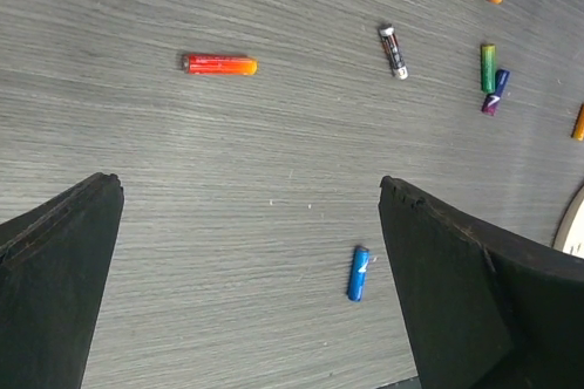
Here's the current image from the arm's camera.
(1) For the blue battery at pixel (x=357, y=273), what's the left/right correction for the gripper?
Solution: 8.0 cm to the right
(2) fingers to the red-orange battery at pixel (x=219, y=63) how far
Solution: 12.2 cm
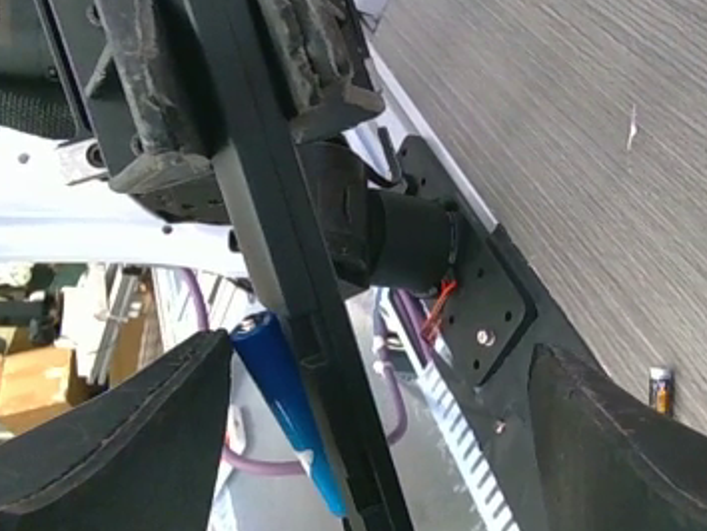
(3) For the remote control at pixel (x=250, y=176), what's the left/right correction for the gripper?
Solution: 1.8 cm to the left
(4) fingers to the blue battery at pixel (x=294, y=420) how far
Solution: 2.2 cm
